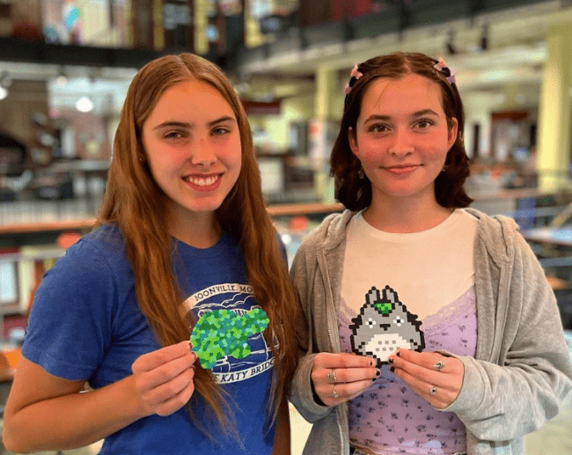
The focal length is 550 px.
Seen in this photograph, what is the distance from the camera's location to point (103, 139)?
2342 cm

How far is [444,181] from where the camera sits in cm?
142

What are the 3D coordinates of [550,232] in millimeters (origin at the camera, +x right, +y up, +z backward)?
(3275, -65, -6824)

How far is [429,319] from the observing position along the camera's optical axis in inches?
49.4

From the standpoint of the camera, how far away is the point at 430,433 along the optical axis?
49.9 inches

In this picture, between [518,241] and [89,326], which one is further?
[518,241]

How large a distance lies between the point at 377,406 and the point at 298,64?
1471 cm

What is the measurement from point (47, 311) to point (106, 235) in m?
0.19

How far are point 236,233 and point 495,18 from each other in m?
8.28

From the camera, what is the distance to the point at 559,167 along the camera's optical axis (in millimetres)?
10180

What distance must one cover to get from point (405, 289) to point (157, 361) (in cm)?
59

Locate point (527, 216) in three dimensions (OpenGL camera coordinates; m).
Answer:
(3.44, 0.16, -7.86)

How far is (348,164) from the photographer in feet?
4.83

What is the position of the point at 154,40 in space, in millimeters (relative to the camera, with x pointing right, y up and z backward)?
(-3215, 4581, -13469)

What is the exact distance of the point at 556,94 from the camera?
1016cm

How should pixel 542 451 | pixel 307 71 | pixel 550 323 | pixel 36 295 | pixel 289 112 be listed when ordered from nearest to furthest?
pixel 36 295, pixel 550 323, pixel 542 451, pixel 307 71, pixel 289 112

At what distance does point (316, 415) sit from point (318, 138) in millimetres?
14803

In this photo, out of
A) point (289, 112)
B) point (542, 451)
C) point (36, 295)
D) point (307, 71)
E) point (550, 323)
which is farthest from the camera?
point (289, 112)

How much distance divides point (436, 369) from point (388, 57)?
728 millimetres

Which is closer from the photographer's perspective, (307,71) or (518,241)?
(518,241)

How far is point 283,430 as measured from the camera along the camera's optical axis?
138 cm

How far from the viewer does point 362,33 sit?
10711 mm

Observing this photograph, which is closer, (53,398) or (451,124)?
(53,398)
